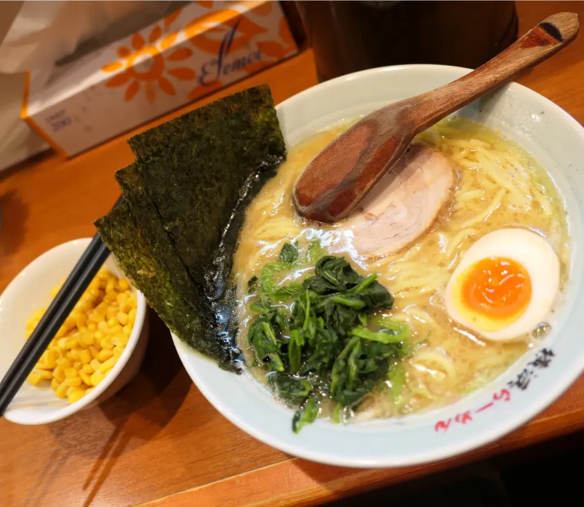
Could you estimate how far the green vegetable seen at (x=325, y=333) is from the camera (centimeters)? 31 centimeters from the camera.
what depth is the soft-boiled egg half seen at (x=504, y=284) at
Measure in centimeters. Roughly 31 centimeters from the viewpoint.
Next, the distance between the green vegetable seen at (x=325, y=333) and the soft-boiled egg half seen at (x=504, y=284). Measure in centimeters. Straight line: 8 centimeters.
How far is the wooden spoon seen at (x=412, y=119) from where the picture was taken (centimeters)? Roughly 34 centimeters from the viewpoint.
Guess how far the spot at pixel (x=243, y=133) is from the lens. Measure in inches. 15 inches from the camera.
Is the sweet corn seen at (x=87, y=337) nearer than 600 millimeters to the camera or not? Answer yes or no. yes
